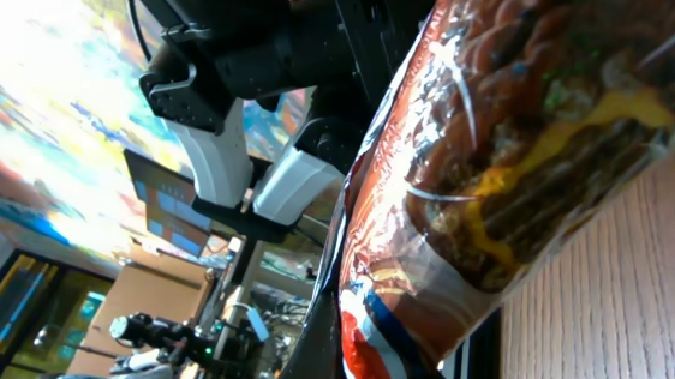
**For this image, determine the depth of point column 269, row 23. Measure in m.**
It's roughly 0.233 metres from the lens.

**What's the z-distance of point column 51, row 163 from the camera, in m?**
Roughly 1.877 metres.

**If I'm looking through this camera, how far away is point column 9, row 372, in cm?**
Depth: 287.4 centimetres.

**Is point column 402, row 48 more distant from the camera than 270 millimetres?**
No.

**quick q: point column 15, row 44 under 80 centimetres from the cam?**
No.

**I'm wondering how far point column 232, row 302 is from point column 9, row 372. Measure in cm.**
Somewhere around 277.8 centimetres.

